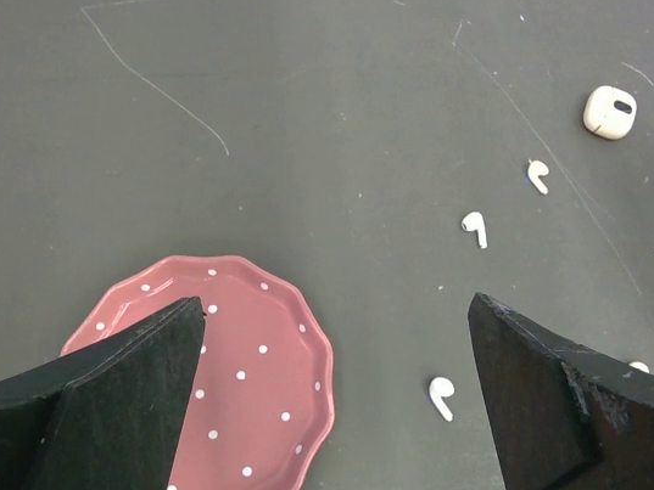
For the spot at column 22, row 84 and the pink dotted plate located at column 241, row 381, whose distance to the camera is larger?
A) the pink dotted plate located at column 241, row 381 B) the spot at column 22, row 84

B) the spot at column 22, row 84

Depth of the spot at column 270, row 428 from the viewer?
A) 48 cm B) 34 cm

B) 34 cm

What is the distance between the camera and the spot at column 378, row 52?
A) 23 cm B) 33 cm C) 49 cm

C) 49 cm

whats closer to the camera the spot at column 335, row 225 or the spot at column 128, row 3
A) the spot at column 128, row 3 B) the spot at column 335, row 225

B) the spot at column 335, row 225

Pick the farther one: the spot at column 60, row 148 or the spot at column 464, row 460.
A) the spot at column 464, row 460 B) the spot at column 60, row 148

B) the spot at column 60, row 148

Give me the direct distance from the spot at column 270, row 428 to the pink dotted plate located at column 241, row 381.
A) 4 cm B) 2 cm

A) 4 cm

